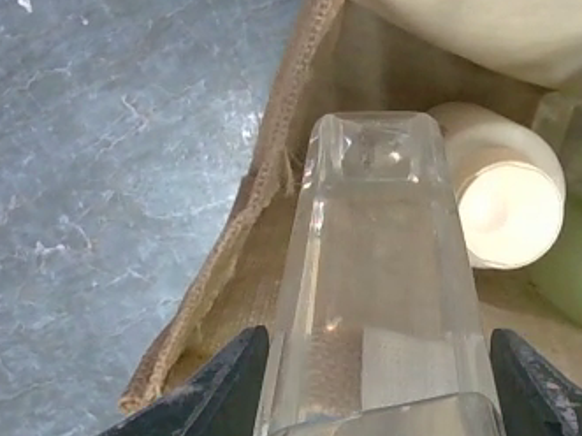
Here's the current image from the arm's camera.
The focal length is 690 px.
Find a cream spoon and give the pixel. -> I can't find the cream spoon in this picture.
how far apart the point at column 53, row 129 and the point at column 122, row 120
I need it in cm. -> 4.3cm
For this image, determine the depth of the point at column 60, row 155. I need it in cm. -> 45.2cm
